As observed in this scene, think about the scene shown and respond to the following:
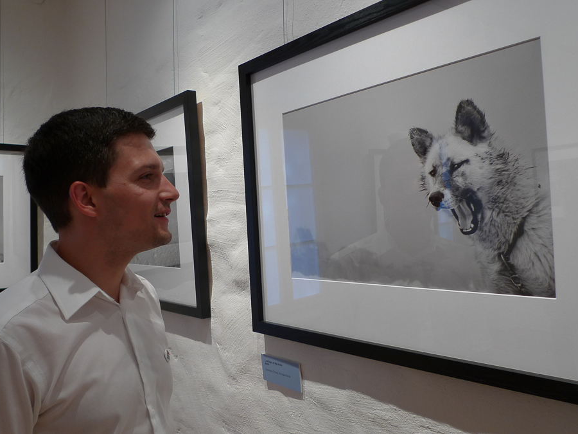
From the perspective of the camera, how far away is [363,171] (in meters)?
0.88

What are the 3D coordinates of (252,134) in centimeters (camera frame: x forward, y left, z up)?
(110, 10, 22)

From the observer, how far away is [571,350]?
0.64m

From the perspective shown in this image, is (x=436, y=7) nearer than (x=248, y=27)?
Yes

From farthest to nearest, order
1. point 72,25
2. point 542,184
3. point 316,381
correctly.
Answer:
point 72,25 → point 316,381 → point 542,184

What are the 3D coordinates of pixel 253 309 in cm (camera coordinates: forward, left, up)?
(111, 10, -25)

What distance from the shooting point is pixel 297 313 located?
1.02 metres

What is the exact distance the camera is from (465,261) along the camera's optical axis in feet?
2.44

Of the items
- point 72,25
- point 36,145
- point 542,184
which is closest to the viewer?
point 542,184

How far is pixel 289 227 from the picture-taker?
1.03 m

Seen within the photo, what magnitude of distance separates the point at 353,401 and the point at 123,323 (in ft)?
1.77

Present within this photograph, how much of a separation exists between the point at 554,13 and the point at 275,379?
0.97 meters

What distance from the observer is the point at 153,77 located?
1.54 m

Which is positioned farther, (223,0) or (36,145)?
(223,0)

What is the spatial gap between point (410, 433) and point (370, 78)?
28.7 inches

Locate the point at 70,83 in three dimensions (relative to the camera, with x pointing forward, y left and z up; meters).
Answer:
(2.05, 1.09, 0.67)

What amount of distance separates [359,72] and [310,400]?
2.56 ft

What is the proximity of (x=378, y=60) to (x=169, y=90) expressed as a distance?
874 millimetres

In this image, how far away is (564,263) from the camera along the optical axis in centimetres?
64

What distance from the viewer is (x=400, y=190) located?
0.83 m

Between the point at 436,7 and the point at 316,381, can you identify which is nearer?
the point at 436,7

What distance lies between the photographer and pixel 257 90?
3.62 feet

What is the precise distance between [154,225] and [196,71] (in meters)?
0.69
